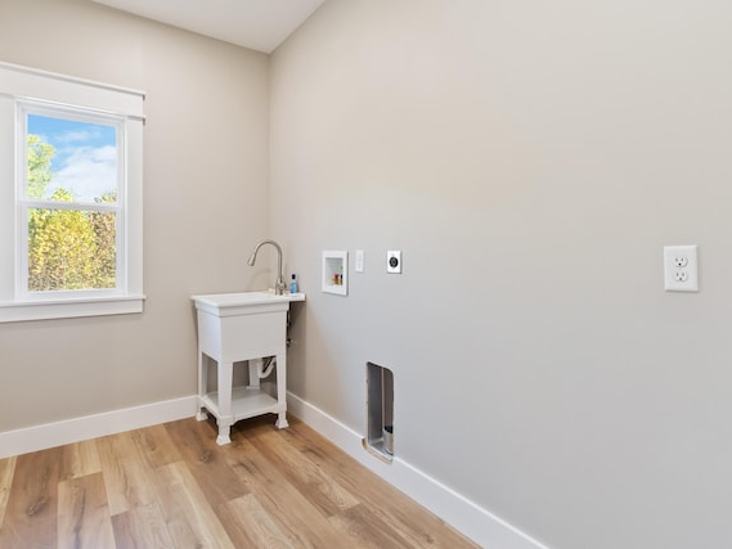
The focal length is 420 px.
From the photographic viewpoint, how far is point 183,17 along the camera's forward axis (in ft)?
8.83

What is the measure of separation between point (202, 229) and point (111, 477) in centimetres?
159

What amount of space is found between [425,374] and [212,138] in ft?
7.36

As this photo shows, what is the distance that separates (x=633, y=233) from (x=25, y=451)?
3.13m

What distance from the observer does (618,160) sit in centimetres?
122

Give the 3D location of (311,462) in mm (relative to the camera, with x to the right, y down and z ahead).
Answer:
(-294, 1022, 2281)

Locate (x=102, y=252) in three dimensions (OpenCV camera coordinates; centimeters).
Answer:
(-167, -14, 265)

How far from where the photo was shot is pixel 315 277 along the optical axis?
8.88ft

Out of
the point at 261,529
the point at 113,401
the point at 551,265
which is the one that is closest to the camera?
the point at 551,265

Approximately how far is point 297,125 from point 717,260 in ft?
8.06

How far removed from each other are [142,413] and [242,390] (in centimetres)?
64

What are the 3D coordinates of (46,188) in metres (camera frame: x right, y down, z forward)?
(-1.88, -0.51, 2.48)

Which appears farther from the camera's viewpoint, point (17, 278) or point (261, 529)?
point (17, 278)

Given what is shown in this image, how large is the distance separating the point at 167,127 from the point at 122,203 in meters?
0.59

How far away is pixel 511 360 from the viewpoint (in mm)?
1524

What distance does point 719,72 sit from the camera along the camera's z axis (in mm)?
1029

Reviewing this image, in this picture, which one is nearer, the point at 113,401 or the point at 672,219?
the point at 672,219

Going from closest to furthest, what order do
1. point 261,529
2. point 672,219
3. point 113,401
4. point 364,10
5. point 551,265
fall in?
point 672,219, point 551,265, point 261,529, point 364,10, point 113,401

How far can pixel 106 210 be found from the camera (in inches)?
104

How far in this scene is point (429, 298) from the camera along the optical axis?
1856mm

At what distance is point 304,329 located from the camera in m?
2.83

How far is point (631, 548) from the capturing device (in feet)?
3.98

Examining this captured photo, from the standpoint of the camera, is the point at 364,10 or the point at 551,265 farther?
the point at 364,10
